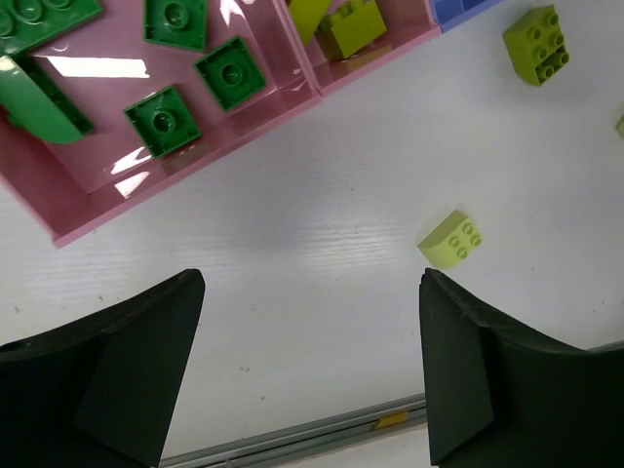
After img = np.flipud(img), which side of the studs-up yellow-green plastic brick at x=455, y=238 is the yellow-green lego at x=347, y=29 on, right or left? Left
If the photo were rotated a quarter turn clockwise, would the studs-up yellow-green plastic brick at x=455, y=238 end up nearer the top or bottom? Bottom
